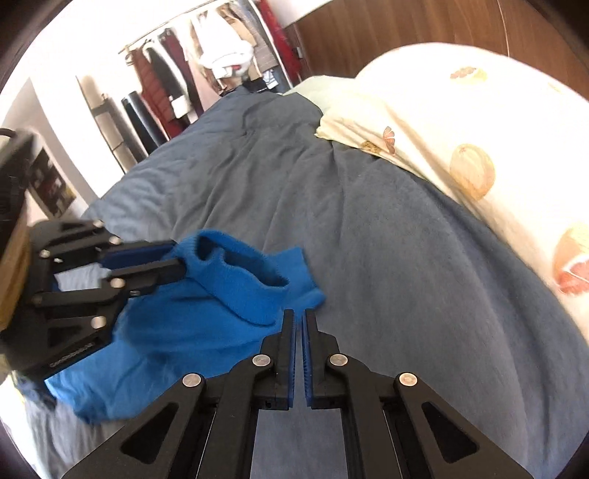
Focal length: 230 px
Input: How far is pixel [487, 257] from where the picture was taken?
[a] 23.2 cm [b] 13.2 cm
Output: b
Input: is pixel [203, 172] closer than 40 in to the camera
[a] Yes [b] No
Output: a
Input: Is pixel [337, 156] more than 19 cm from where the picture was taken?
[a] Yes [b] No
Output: a
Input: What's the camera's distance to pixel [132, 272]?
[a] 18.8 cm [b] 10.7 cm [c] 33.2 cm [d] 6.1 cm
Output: b
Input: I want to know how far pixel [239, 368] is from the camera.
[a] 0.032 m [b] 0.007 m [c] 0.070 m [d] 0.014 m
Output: c
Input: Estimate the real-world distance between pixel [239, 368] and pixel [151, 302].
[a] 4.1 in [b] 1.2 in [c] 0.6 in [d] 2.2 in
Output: a
